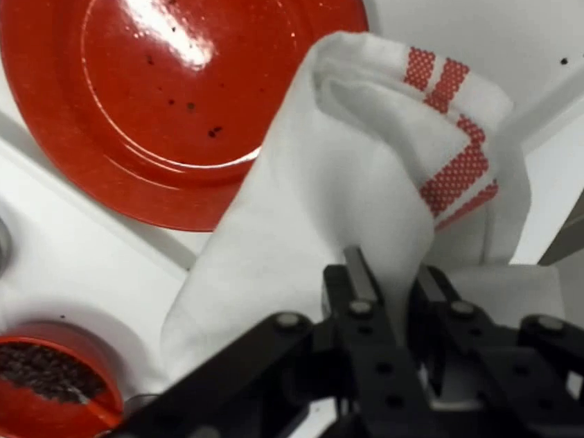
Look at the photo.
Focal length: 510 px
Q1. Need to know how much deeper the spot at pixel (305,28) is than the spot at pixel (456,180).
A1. roughly 19.0 centimeters

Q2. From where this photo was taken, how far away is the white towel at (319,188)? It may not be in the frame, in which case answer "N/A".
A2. roughly 15.9 centimeters

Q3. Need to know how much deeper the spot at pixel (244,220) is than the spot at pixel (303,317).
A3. roughly 4.7 centimeters

